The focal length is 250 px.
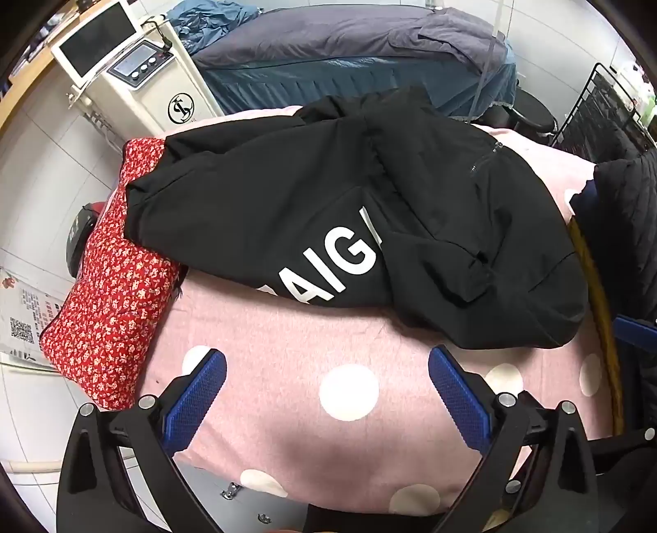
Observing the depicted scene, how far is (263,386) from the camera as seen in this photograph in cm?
29.7

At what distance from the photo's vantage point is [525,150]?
37.1 centimetres

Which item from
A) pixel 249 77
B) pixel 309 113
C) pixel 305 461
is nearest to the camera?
pixel 305 461

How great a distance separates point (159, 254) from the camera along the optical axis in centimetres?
32.1

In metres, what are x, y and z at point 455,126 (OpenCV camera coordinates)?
(0.253, -0.295, 0.388)

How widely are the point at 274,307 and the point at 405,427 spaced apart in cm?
23.0

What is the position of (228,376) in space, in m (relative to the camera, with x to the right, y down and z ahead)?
(-0.135, 0.137, 0.306)

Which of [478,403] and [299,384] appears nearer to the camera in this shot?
[478,403]

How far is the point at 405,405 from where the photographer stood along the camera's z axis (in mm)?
265

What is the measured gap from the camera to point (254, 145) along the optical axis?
11.87 inches

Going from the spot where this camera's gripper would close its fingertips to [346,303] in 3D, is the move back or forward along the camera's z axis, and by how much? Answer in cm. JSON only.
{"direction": "forward", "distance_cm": 15.3}

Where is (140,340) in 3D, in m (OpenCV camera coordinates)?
(-0.282, 0.097, 0.295)

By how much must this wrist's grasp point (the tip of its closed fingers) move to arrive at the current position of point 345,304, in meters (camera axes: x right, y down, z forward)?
(0.021, -0.002, 0.154)

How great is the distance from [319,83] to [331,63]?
13.2cm

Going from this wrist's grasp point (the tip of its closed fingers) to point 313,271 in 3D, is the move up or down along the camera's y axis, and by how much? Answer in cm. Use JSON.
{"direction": "up", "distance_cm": 4.0}

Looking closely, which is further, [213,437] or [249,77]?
[249,77]

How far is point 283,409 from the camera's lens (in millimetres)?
284

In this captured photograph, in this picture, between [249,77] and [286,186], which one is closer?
[286,186]

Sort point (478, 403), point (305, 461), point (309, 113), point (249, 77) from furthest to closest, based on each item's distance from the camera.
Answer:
1. point (249, 77)
2. point (309, 113)
3. point (305, 461)
4. point (478, 403)

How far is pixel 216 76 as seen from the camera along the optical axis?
93.1cm

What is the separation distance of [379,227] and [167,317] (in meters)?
0.350

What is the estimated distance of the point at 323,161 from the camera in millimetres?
310

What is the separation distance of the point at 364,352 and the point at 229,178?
0.279m

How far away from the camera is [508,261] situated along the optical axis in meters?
0.270

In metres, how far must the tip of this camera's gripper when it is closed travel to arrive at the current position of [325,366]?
0.181

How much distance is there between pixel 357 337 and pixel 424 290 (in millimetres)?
105

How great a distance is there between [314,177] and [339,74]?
0.815 meters
